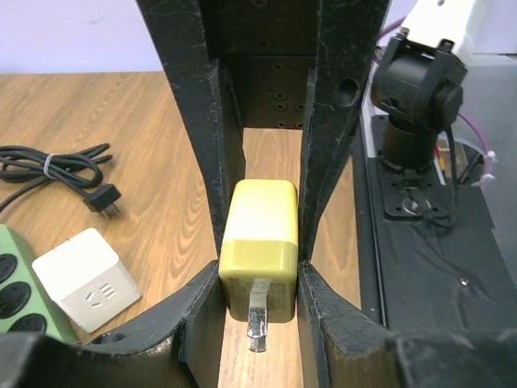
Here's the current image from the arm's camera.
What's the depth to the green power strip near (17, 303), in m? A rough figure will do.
Relative to the camera, the green power strip near (17, 303) sits at a depth of 0.32 m.
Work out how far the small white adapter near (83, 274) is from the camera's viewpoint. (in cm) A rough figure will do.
The camera is separated from the small white adapter near (83, 274) by 31 cm.
